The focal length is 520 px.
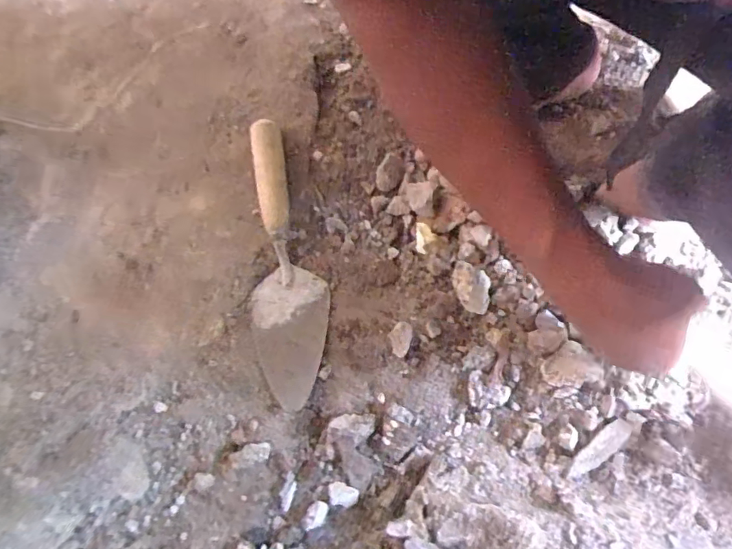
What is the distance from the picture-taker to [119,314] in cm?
56.8

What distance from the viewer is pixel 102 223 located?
0.61 metres

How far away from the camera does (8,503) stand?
1.626 ft

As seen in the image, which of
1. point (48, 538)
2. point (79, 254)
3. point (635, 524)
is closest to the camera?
point (635, 524)

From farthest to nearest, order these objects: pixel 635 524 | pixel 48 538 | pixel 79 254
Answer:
1. pixel 79 254
2. pixel 48 538
3. pixel 635 524

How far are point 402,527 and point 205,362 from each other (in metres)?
0.25

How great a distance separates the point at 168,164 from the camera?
614 mm

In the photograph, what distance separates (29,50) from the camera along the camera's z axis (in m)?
0.65

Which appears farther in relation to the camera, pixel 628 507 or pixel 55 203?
pixel 55 203

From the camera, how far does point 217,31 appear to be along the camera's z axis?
65.9cm

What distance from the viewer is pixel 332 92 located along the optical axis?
0.62 meters

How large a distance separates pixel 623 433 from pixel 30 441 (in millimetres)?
552

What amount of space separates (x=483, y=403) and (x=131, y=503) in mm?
334

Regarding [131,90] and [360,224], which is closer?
[360,224]

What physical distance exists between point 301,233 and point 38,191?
0.31m

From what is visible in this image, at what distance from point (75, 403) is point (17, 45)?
17.11 inches

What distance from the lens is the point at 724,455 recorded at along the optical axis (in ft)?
1.52

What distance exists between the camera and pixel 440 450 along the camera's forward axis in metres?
0.48

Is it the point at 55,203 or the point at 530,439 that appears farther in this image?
the point at 55,203

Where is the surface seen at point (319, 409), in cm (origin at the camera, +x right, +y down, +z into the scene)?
(-4.4, 13.1, 51.7)

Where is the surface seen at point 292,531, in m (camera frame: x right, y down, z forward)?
(-0.063, 0.225, 0.469)

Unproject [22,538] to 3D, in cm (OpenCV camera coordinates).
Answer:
(-29.3, 22.7, 48.0)

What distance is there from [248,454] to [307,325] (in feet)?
0.44
